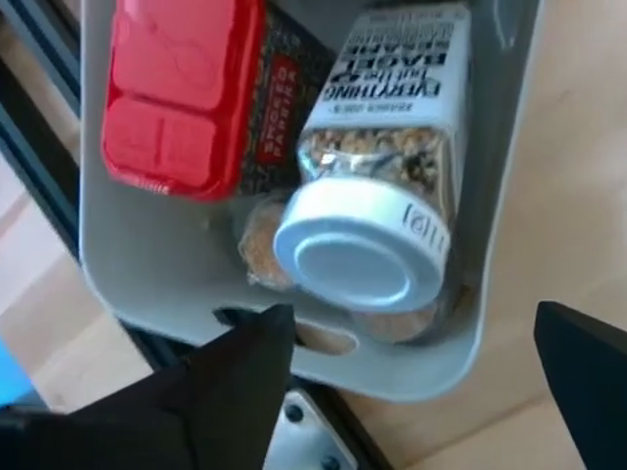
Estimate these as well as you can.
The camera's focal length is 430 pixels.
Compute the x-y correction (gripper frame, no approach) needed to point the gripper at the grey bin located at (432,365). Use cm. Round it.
right 1 cm and down 3 cm
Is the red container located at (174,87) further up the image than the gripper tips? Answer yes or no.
yes
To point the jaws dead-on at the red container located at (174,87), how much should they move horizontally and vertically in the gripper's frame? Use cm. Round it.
left 7 cm and up 6 cm
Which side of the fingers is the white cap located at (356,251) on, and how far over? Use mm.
left 15 mm
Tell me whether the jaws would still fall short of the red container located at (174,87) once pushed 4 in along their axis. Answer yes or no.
no
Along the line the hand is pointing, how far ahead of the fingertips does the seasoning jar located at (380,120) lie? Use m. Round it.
roughly 0.02 m
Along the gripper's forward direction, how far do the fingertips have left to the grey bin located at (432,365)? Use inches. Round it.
roughly 1 in
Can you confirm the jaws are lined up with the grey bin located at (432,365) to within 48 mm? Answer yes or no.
yes
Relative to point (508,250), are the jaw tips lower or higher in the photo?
lower
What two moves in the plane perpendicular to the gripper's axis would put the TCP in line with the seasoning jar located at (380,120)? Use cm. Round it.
left 1 cm and up 5 cm
